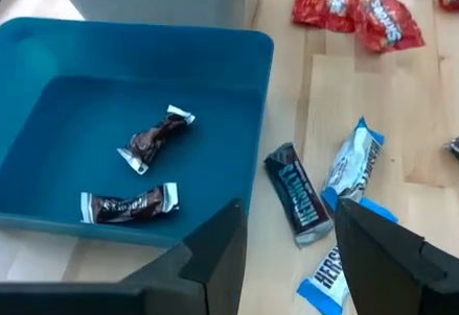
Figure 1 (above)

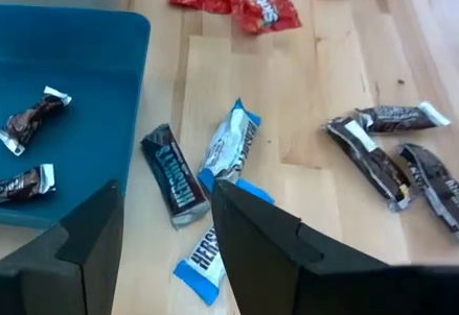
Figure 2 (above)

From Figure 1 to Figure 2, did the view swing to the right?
yes
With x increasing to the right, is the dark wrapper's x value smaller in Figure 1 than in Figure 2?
no
